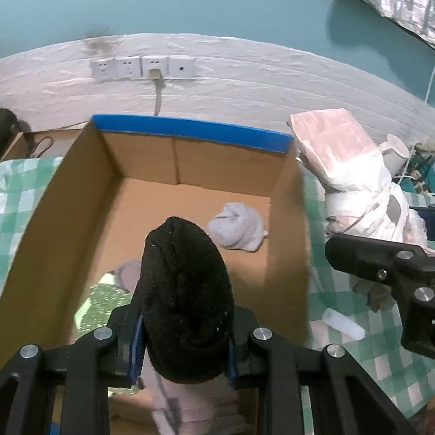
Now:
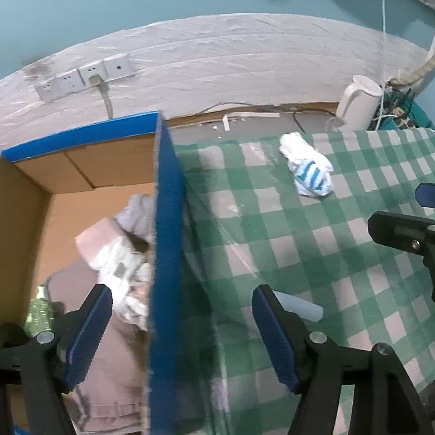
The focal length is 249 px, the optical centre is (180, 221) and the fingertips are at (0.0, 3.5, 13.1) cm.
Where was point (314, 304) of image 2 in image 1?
[359, 326]
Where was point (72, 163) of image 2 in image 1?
[173, 153]
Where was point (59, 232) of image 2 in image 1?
[130, 219]
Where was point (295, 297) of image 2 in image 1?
[345, 317]
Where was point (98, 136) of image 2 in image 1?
[218, 136]
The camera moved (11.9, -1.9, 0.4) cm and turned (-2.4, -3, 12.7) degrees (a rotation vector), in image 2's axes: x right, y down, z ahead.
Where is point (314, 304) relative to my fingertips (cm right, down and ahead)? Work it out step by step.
Match in image 1: (359, 326)
Lens distortion: too large to triangulate
Depth ≈ 22.4 cm
Right of the camera ≈ 14.1 cm
Down from the camera ≈ 8.7 cm
Offset = (right, down, depth) − fingertips = (14.1, 8.7, 22.4) − (0.0, 3.5, 13.1) = (14.1, 5.2, 9.3) cm
Would the fingertips close on that exact spot? no
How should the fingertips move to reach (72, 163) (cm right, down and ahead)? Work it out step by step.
Match in image 1: (173, 153)
Lens distortion: too large to triangulate
Depth ≈ 27.8 cm
Right of the camera ≈ -13.2 cm
Down from the camera ≈ -7.0 cm
Offset = (right, down, depth) − fingertips = (-13.2, -7.0, 27.8) − (0.0, 3.5, 13.1) = (-13.2, -10.5, 14.7) cm
Would the fingertips close on that exact spot? no
